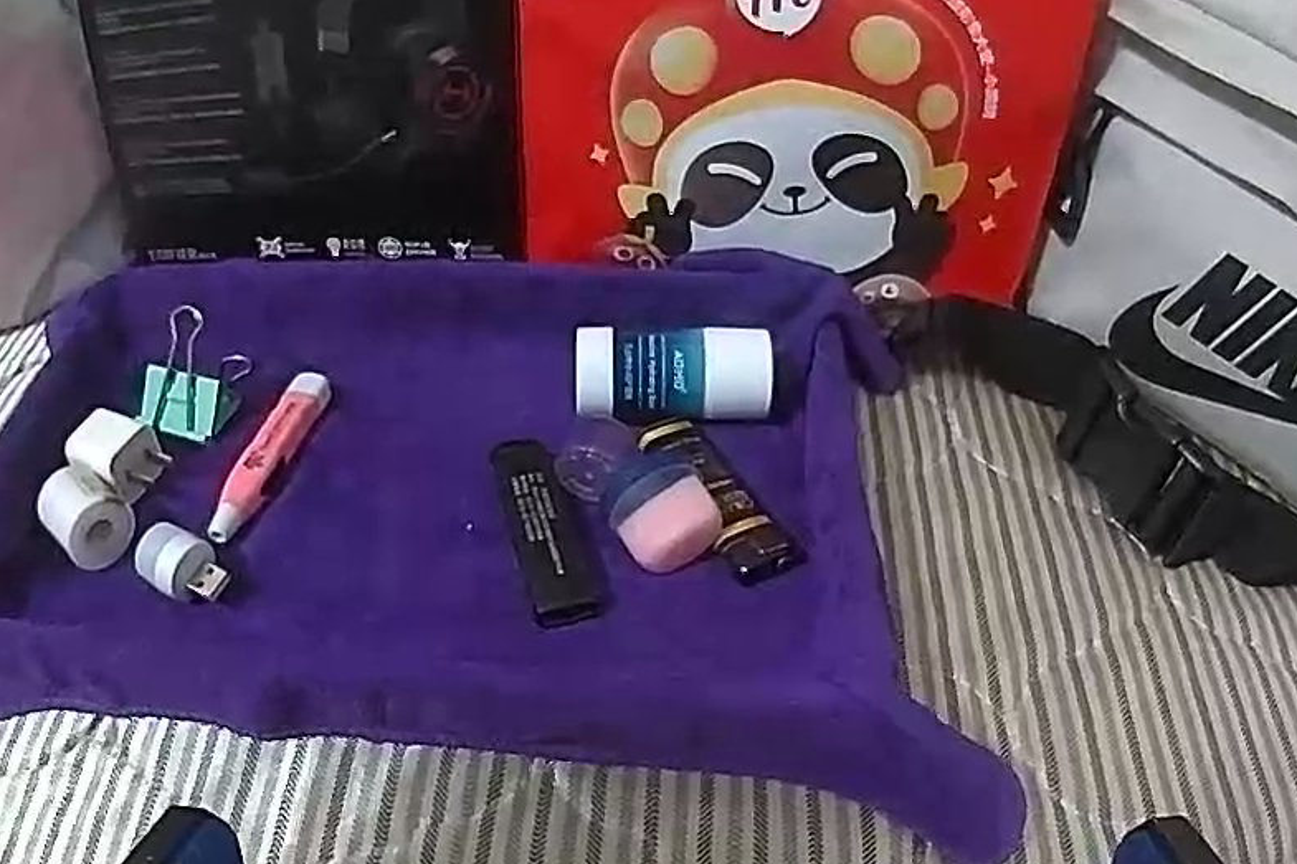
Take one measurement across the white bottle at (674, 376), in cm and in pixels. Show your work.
Actual span: about 7.7 cm
Endpoints: (574, 376), (777, 376)
Span in pixels = 777 - 574 = 203 px
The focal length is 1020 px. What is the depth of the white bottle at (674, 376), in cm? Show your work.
Depth = focal length * actual span / span in pixels = 1020 * 7.7 / 203 = 38.7 cm
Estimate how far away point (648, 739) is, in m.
0.29
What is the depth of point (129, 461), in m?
0.35
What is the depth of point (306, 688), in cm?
27.9
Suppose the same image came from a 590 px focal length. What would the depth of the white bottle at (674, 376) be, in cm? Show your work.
Depth = focal length * actual span / span in pixels = 590 * 7.7 / 203 = 22.4 cm
